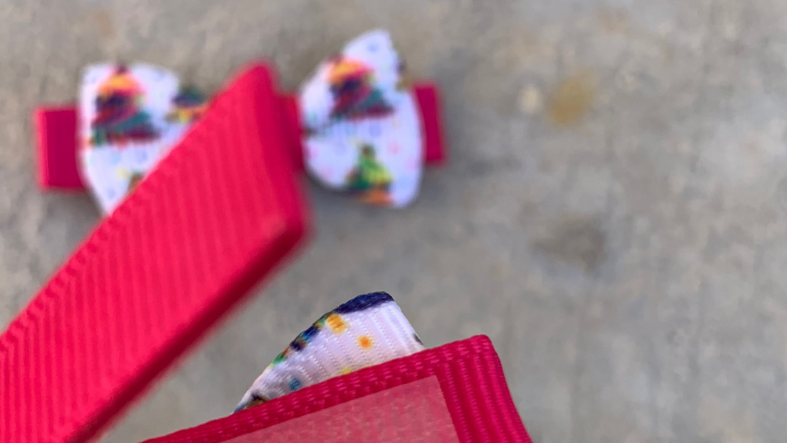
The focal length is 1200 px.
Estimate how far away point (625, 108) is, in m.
0.144
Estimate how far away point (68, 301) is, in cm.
6.1
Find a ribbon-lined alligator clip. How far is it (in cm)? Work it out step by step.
Pixel: (315, 121)
Edge pixels: (38, 133), (441, 121)
Size in pixels = sqrt((441 - 38)^2 + (133 - 121)^2) = 403 px
Real size: about 4.6 cm
Depth = focal length * real size / size in pixels = 1200 * 4.6 / 403 = 13.7 cm
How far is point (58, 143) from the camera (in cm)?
13.9
